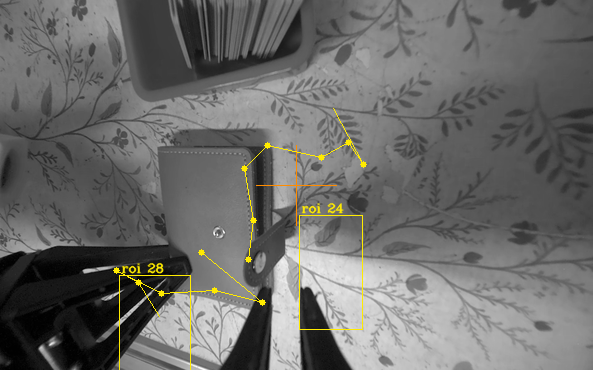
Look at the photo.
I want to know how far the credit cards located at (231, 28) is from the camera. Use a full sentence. The credit cards located at (231, 28) appear at a camera distance of 4 in.
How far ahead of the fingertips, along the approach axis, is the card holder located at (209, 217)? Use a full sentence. The card holder located at (209, 217) lies ahead of the gripper tips, along the gripper axis, by 2 in.
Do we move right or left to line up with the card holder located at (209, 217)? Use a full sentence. Compared with the jaws, the card holder located at (209, 217) is off to the left.
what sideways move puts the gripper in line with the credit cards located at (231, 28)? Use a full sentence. The off-center distance of the credit cards located at (231, 28) from the gripper centerline is 1 in to the left.
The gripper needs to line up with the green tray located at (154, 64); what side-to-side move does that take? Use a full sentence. Compared with the fingertips, the green tray located at (154, 64) sits off to the side by 3 in to the left.
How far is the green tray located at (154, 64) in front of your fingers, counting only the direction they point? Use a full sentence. Along where the gripper points, the separation between its tips and the green tray located at (154, 64) is 3 in.
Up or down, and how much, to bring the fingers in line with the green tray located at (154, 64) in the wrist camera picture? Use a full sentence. The vertical component of the green tray located at (154, 64)'s offset from the gripper axis, in the wrist image, is 4 in up.
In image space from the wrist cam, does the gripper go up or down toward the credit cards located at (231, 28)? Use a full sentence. To line up on the credit cards located at (231, 28), the camera view shows the gripper should go up.
